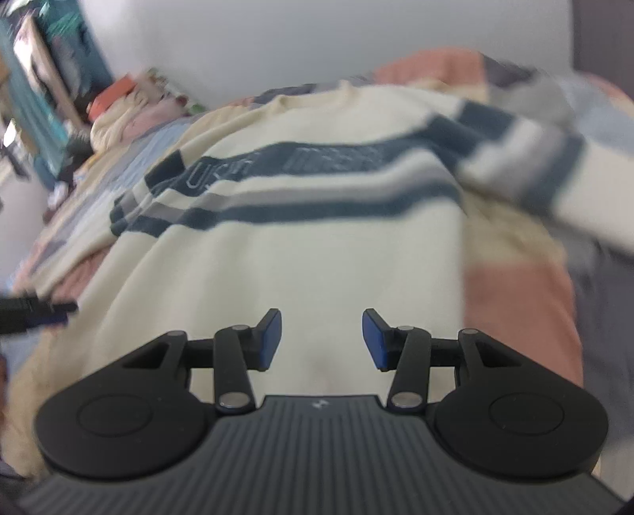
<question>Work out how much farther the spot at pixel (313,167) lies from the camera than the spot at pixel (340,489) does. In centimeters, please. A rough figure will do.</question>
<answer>It's 31 cm deeper.</answer>
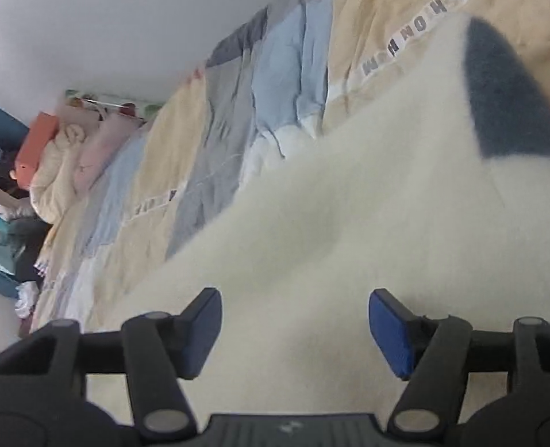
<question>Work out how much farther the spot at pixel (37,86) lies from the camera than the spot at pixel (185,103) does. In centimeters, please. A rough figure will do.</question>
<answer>It's 119 cm deeper.</answer>
